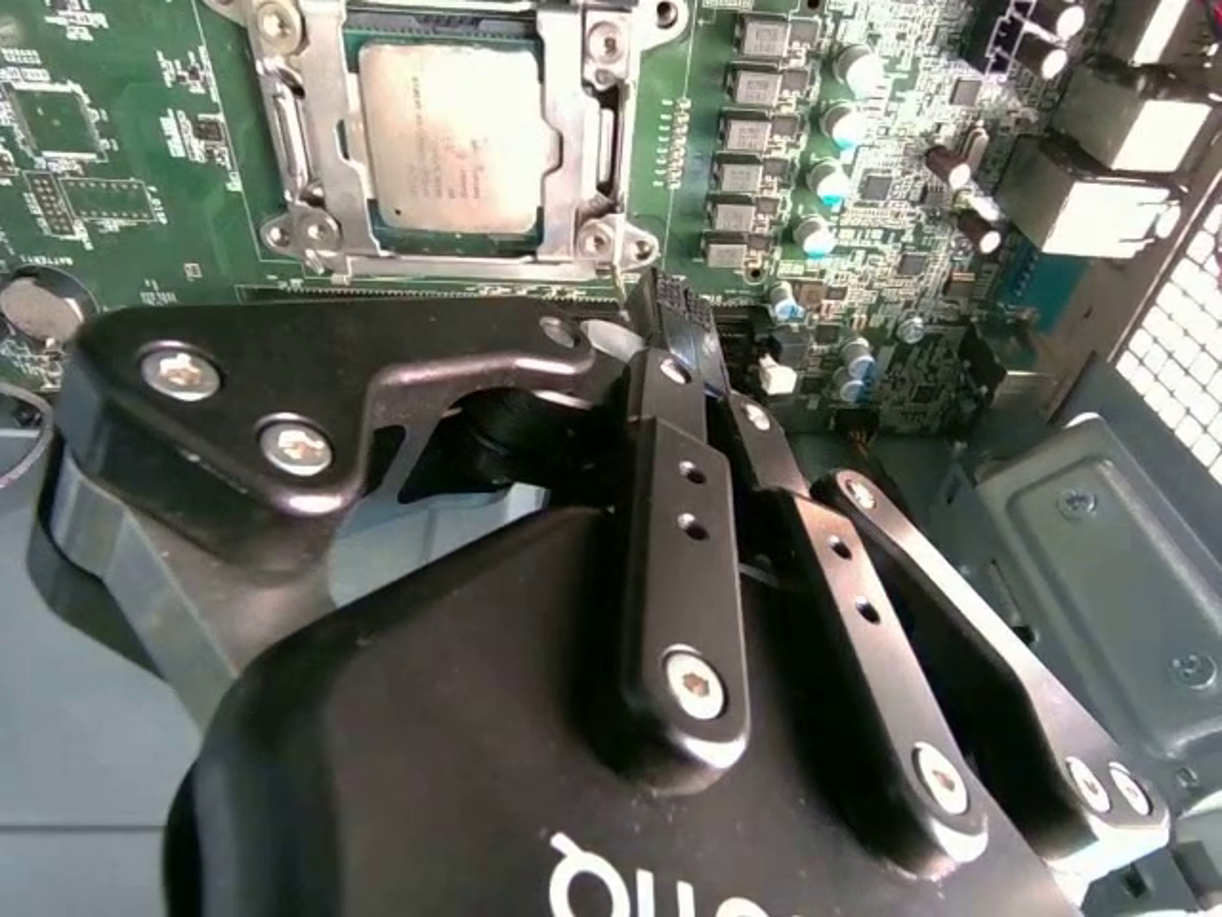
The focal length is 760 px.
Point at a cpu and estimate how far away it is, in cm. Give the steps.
Position in the image: (453, 140)
Opposite edges: (367, 138), (558, 138)
Size in pixels = 558 - 367 = 191 px
Physical size ≈ 4.4 cm
Depth = focal length · physical size / size in pixels = 760 · 4.4 / 191 = 17.5 cm
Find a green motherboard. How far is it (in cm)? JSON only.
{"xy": [115, 170], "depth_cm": 18.5}
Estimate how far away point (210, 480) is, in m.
0.068
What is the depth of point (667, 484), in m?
0.094
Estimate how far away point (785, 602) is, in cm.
9.7
